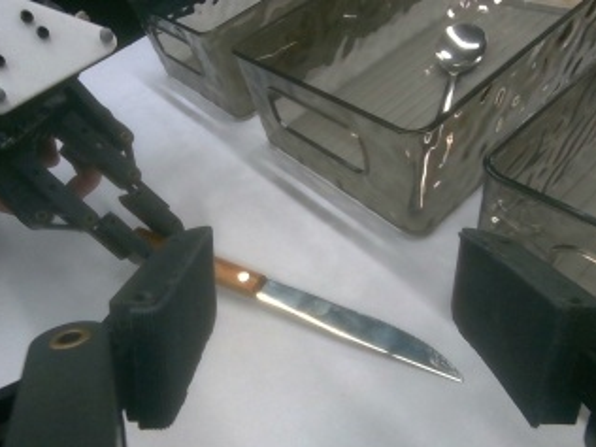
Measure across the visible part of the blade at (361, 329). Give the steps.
True size ~ 10.4 cm
Edge pixels: (260, 290), (452, 364)
Size in pixels = sqrt((452 - 260)**2 + (364 - 290)**2) = 206 px
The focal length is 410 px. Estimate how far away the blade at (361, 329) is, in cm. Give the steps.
Distance = focal length * true size / size in pixels = 410 * 10.4 / 206 = 20.7 cm
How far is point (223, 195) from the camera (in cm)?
29.0
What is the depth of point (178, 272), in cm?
7.6
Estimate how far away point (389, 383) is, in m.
0.185
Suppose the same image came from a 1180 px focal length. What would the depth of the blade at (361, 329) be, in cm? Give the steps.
Distance = focal length * true size / size in pixels = 1180 * 10.4 / 206 = 59.6 cm
